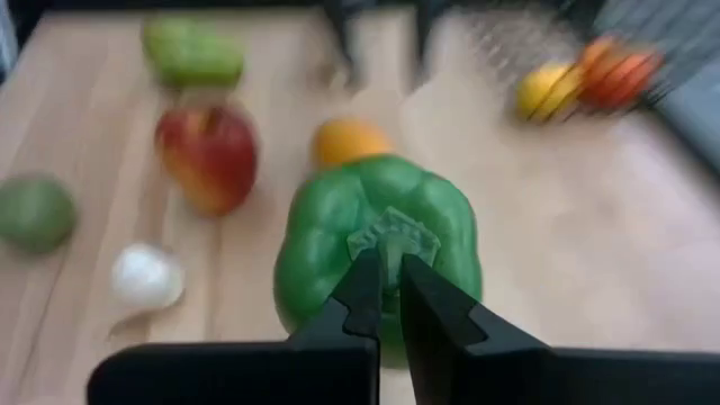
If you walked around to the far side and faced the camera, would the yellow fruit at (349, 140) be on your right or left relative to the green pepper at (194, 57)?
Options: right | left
left
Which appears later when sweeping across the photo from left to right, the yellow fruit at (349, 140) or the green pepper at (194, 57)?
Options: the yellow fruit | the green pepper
the yellow fruit
